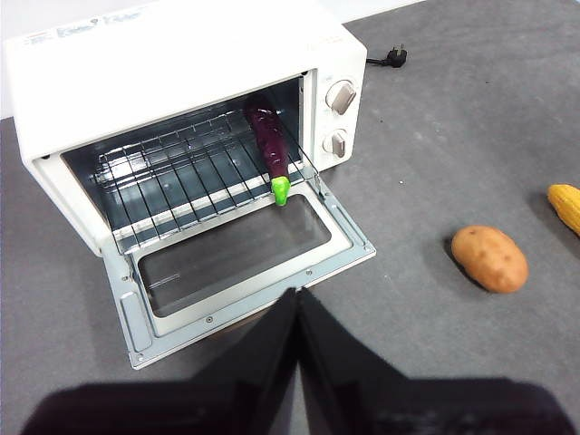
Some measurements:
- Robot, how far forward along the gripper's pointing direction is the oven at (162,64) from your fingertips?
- Roughly 14.2 in.
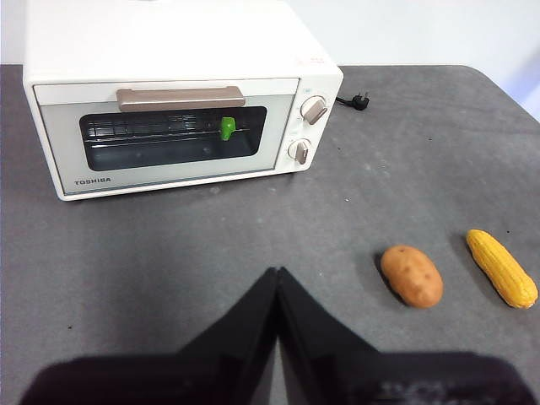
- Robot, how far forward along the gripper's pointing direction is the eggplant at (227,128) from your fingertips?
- Roughly 15.8 in.
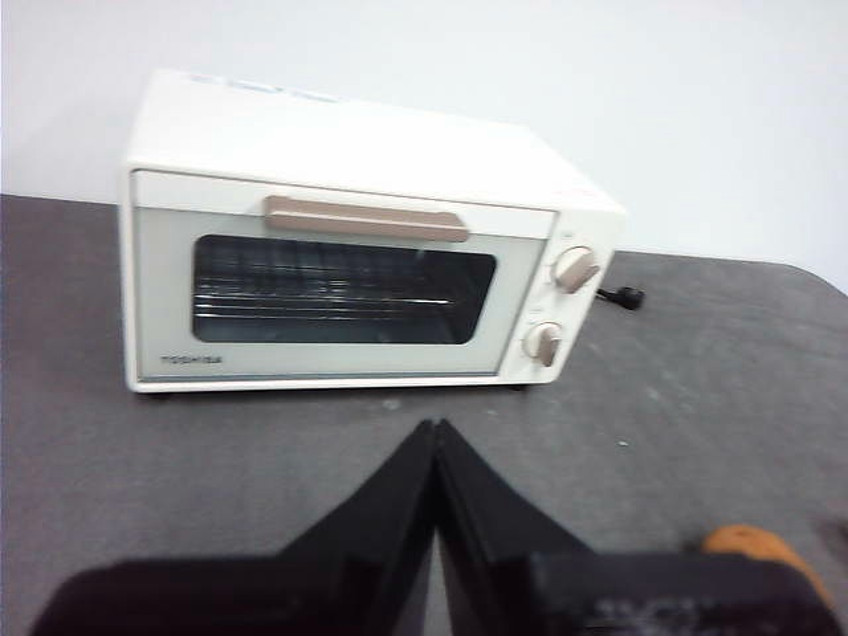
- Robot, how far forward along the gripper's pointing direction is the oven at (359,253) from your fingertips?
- Roughly 12.6 in.
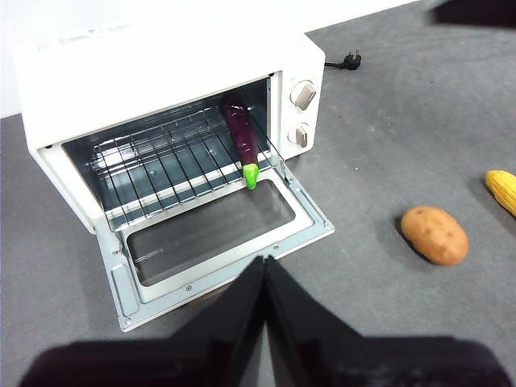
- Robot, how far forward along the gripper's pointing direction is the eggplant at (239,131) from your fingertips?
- Roughly 16.0 in.
